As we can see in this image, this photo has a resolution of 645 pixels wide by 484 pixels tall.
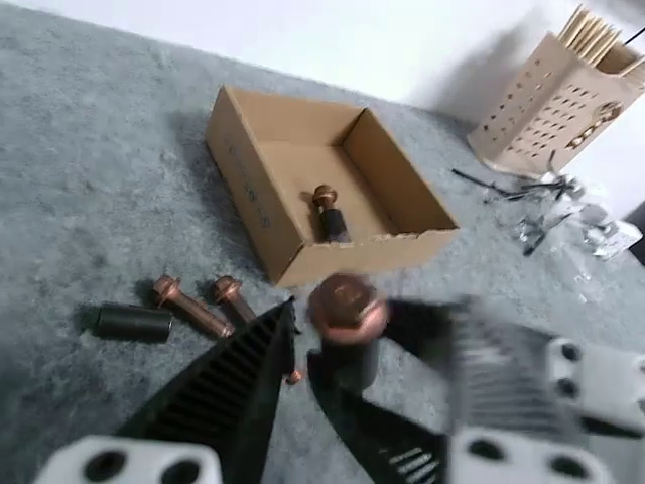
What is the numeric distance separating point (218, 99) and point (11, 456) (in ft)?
0.82

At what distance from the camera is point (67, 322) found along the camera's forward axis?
0.22 metres

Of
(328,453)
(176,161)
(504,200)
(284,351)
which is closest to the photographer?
(284,351)

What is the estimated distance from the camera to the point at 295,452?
0.23 m

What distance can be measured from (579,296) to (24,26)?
548 mm

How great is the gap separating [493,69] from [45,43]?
0.52 metres

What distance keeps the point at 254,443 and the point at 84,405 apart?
146 millimetres

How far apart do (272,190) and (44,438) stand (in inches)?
6.61

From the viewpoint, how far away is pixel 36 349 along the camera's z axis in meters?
0.21

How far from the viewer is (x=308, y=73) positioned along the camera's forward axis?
1.698ft

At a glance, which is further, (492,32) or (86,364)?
(492,32)

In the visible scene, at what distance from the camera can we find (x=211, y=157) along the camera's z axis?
35.0cm

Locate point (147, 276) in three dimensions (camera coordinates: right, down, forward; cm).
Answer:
(-9.8, 1.9, 25.5)

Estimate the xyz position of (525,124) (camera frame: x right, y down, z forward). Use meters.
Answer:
(0.239, -0.140, 0.538)

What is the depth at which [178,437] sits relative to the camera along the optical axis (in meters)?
0.08

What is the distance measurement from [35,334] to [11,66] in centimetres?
22.5

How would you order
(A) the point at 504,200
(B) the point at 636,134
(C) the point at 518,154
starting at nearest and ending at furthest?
(A) the point at 504,200 < (C) the point at 518,154 < (B) the point at 636,134

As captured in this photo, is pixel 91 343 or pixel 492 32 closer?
pixel 91 343

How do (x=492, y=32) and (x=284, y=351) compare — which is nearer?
(x=284, y=351)

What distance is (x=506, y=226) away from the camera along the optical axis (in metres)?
0.48

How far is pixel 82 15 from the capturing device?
15.61 inches

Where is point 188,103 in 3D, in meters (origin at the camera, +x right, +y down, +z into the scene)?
(-0.114, -0.119, 0.387)

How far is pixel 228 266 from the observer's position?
0.28m
